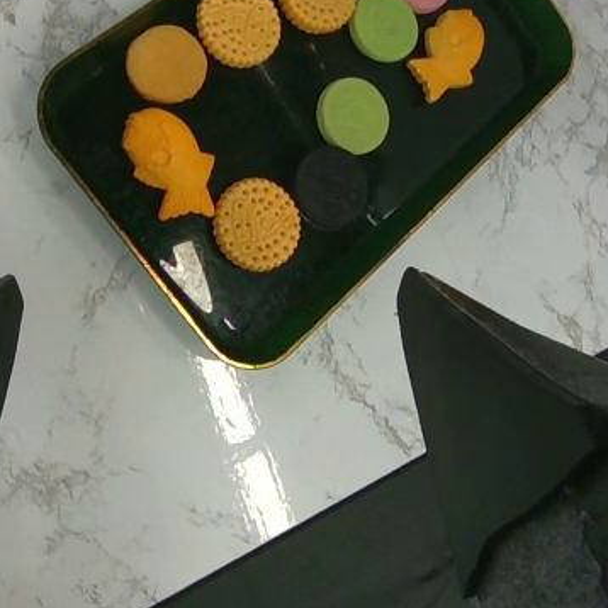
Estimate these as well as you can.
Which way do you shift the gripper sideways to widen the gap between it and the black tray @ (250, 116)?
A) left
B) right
A
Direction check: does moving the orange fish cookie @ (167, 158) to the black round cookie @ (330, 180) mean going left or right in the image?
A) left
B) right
B
